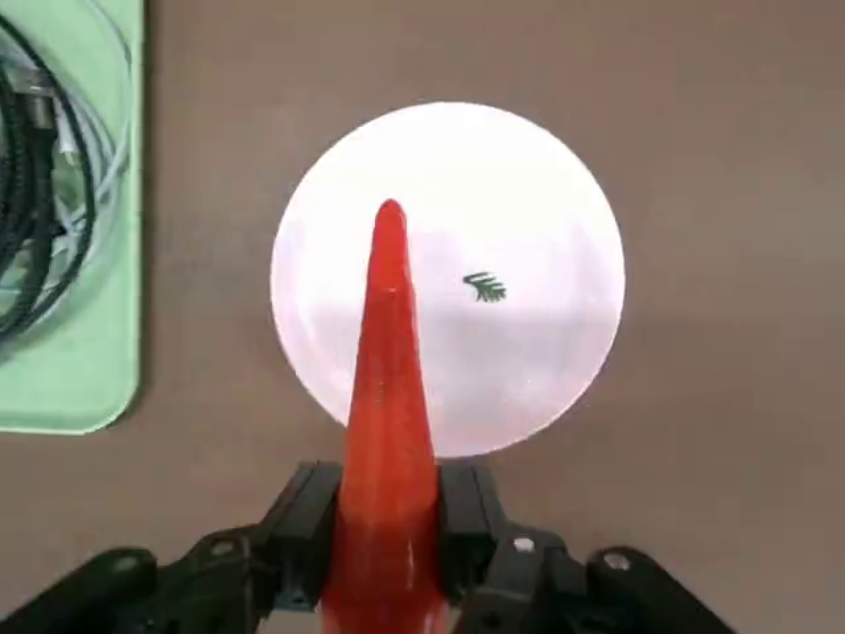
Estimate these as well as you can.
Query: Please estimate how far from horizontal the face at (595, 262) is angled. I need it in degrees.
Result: 24
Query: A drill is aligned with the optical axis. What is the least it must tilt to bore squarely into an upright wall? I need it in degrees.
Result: 84
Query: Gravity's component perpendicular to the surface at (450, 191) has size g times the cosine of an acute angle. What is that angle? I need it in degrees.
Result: 5
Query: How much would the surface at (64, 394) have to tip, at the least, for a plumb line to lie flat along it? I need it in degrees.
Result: 90
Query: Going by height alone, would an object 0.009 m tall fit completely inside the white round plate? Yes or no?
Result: yes
